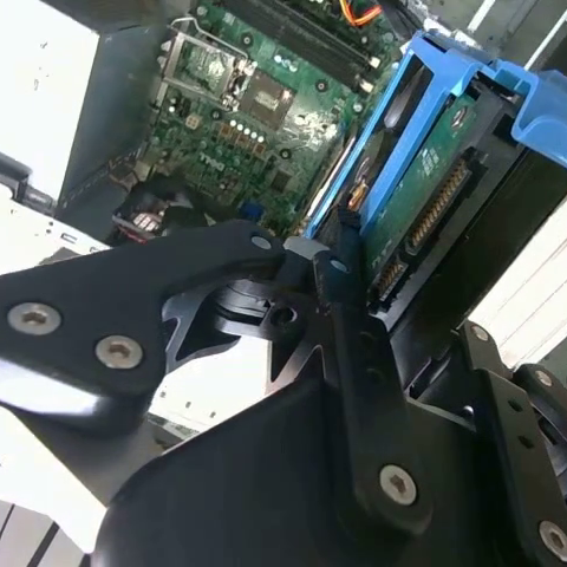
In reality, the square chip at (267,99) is 4.1 cm wide.
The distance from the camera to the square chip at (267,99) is 43.9 cm.
